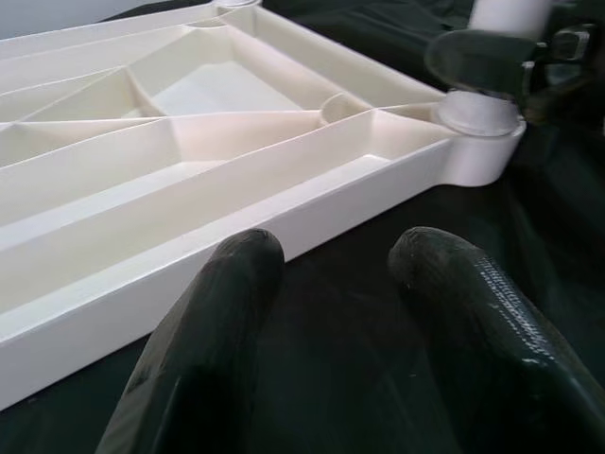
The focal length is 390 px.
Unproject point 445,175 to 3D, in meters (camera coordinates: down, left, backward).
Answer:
(-0.031, -0.081, -0.223)

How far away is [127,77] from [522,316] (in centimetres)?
28.5

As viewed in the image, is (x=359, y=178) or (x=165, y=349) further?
(x=359, y=178)

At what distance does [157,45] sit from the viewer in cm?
29.2

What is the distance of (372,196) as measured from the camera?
19.0cm

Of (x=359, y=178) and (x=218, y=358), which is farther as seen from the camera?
(x=359, y=178)

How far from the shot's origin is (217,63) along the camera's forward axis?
1.067 feet

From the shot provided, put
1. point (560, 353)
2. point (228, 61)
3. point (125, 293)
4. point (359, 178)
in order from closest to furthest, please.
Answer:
point (560, 353)
point (125, 293)
point (359, 178)
point (228, 61)

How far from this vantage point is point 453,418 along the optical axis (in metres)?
0.068

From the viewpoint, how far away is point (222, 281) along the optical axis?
2.78 inches

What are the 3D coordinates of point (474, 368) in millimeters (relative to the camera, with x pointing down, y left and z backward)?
(23, -27, -63)

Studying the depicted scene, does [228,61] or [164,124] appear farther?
[228,61]

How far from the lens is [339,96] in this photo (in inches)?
9.64

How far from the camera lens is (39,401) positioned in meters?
0.143

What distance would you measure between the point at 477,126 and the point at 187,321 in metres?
0.193

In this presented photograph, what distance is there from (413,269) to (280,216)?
0.075 metres

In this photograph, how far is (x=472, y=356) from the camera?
0.207 ft

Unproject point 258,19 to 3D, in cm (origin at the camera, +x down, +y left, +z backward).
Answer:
(-18.3, 4.1, -33.6)

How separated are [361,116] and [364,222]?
0.203 feet

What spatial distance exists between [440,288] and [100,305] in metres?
0.117

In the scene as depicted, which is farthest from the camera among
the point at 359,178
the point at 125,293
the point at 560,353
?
the point at 359,178

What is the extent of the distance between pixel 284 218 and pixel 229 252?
0.243ft

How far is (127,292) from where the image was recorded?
0.455 feet
